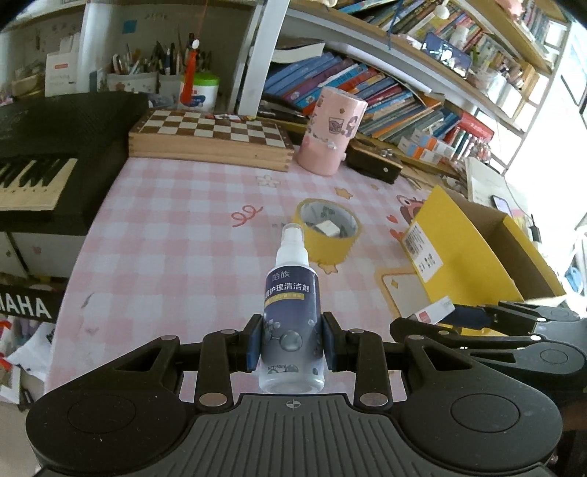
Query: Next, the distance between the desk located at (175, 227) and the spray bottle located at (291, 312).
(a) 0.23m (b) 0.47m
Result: a
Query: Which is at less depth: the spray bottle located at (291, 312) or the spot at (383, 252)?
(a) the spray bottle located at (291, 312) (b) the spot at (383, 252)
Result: a
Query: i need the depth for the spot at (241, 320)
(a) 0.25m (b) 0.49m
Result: a
